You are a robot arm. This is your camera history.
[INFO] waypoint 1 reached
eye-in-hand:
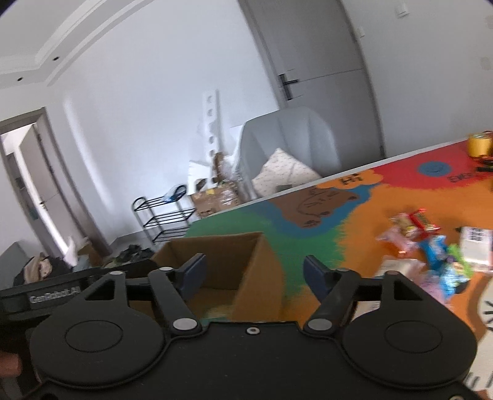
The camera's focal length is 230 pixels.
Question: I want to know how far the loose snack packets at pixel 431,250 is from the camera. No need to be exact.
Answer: 23 centimeters.

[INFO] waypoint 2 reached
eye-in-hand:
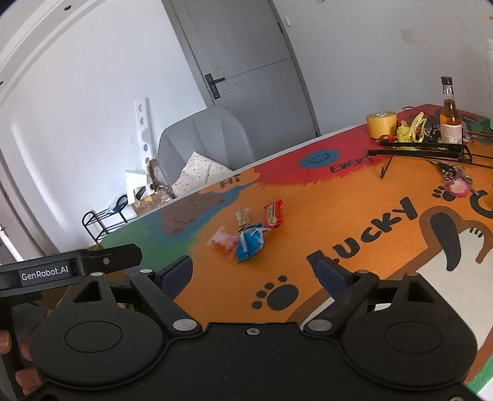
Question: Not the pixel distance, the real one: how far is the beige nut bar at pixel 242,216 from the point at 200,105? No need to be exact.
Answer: 173 centimeters.

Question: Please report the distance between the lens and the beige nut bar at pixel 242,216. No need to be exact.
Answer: 38 centimeters.

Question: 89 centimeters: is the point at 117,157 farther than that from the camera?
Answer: Yes.

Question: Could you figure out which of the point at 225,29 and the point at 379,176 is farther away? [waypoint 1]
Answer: The point at 225,29.

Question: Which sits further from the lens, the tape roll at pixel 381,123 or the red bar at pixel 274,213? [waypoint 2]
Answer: The tape roll.

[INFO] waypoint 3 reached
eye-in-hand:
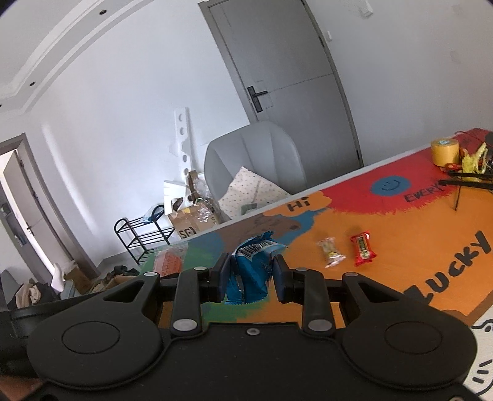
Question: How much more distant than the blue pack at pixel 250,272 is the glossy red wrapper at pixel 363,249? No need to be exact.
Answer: 18 centimeters.

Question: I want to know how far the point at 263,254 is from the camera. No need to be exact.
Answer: 13 centimeters.

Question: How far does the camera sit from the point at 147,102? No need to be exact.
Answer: 177 centimeters.

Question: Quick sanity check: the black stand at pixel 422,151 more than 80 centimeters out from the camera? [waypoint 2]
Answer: No.

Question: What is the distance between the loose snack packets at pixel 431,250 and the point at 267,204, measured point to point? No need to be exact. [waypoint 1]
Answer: 40 centimeters.

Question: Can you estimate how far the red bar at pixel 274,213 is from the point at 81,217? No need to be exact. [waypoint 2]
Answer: 260 centimeters.

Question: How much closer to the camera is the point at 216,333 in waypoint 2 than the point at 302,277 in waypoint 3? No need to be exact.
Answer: 4 centimeters.

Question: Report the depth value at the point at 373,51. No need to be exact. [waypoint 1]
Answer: 134 centimeters.

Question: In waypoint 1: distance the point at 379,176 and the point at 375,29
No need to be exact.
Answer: 147 centimeters.

